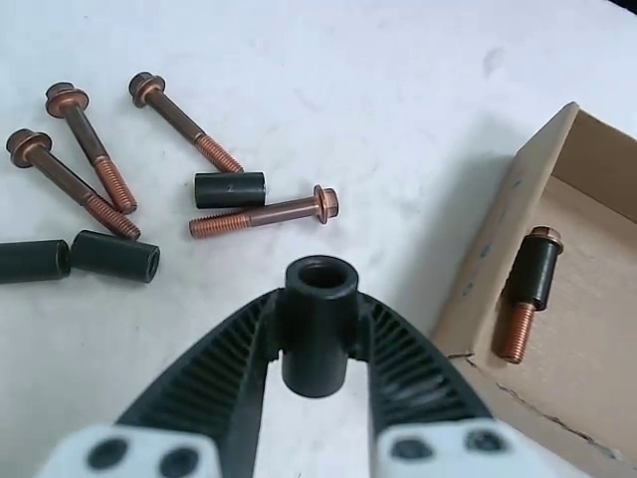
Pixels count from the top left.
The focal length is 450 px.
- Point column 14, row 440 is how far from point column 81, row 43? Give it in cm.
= 19.9
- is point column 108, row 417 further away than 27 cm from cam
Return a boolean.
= false
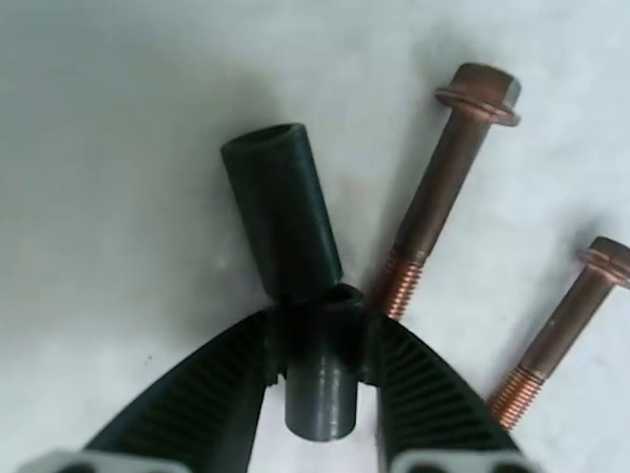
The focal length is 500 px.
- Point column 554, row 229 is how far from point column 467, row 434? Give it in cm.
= 9.5
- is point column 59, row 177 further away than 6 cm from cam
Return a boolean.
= true
